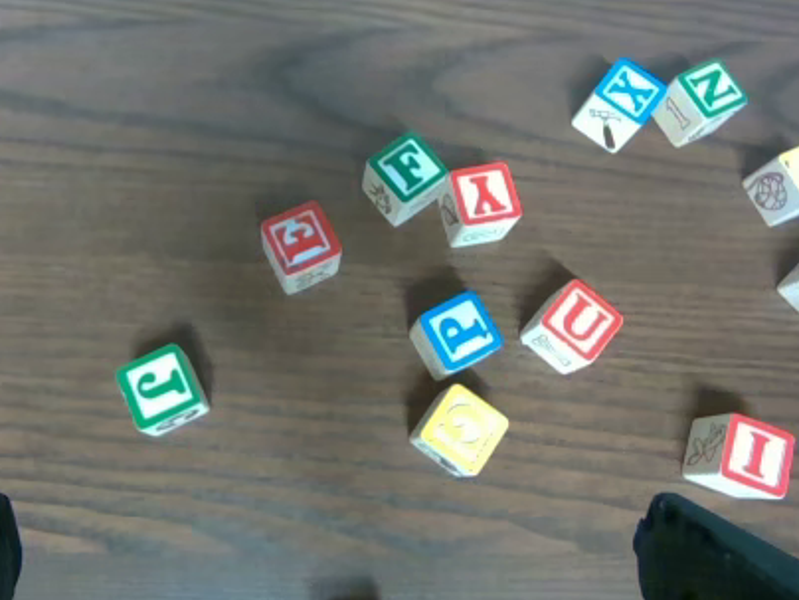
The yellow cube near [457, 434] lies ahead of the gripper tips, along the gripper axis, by 6.2 in.
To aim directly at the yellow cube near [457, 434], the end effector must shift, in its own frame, down.
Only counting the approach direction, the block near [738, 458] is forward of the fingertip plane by 6.1 in.
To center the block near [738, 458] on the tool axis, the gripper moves 7.3 in right and 4.5 in down.
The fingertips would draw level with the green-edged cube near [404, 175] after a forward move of 9.5 in.
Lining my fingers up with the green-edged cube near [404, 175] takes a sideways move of 1.6 in right.
